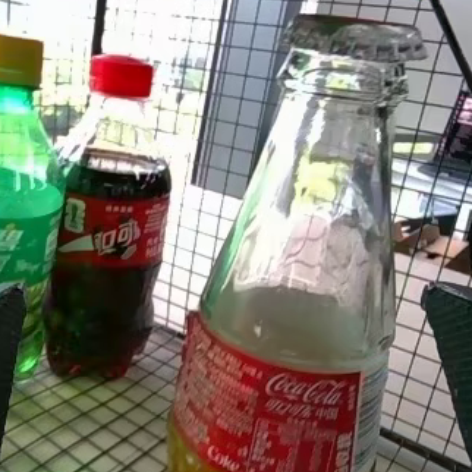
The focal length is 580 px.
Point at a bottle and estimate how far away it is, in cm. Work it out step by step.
Pixel: (288, 346)
Edge pixels: (198, 306), (394, 335)
Size in the image = sqrt((394 - 198)^2 + (335 - 306)^2) = 198 px
Physical size ≈ 5.2 cm
Depth = focal length * physical size / size in the image = 580 * 5.2 / 198 = 15.2 cm
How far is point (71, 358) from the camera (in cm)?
30.3
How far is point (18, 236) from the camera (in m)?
0.241
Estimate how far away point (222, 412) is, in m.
0.149
